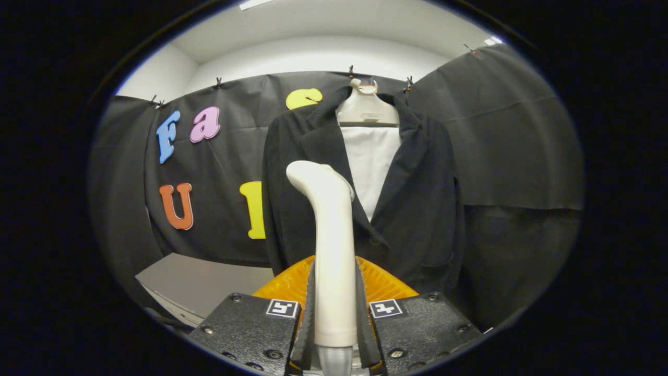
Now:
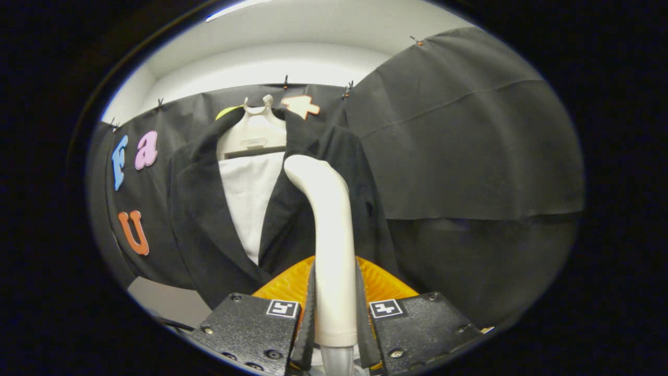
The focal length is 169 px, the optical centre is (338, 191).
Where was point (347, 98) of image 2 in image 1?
[409, 92]
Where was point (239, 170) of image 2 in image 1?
[361, 137]
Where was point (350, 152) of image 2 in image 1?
[443, 136]
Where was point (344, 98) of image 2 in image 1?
[405, 91]
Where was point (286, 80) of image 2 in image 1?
[351, 70]
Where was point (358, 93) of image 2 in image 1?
[420, 88]
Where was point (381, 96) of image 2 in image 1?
[444, 94]
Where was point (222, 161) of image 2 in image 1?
[344, 127]
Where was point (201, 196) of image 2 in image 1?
[327, 153]
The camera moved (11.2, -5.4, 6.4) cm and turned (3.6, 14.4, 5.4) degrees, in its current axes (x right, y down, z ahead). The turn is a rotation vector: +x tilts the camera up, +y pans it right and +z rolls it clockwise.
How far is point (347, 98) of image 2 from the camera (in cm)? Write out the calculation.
Match in image 1: (409, 92)
Lens distortion: too large to triangulate
Estimated depth ≈ 85.1 cm
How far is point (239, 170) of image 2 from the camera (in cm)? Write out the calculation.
Match in image 1: (361, 137)
Lens distortion: too large to triangulate
Estimated depth ≈ 22.6 cm
